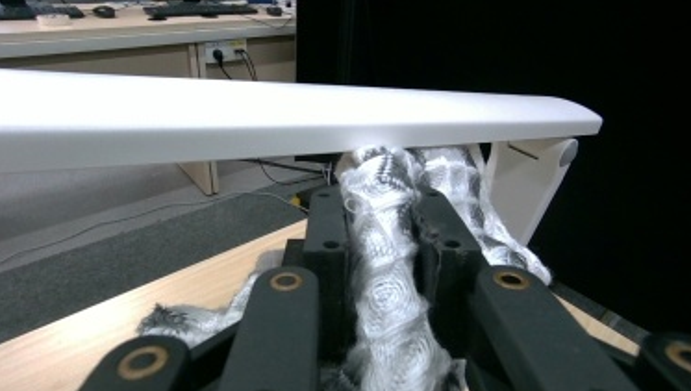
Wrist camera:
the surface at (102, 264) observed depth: 1.39 m
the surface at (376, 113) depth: 0.10 m
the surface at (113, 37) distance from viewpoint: 1.25 m
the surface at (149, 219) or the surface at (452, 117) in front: The surface at (452, 117)
